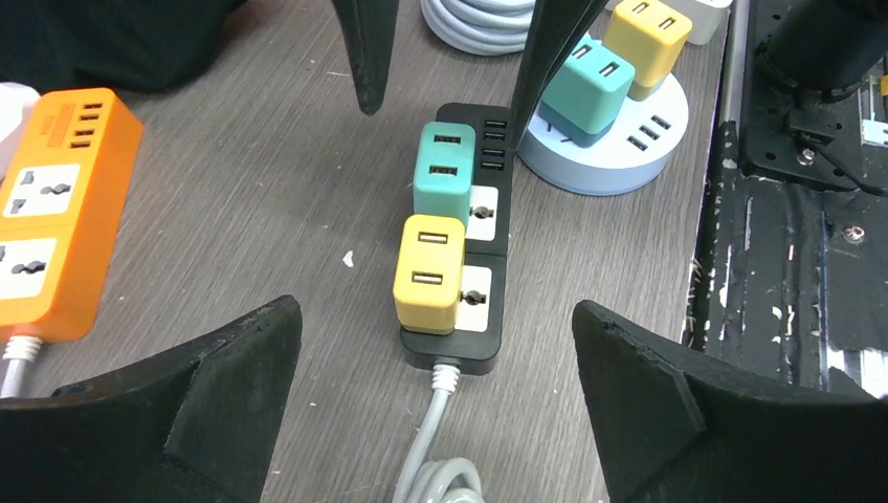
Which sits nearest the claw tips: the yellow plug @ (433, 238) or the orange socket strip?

The yellow plug

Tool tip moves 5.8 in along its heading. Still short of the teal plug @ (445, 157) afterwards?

Nope

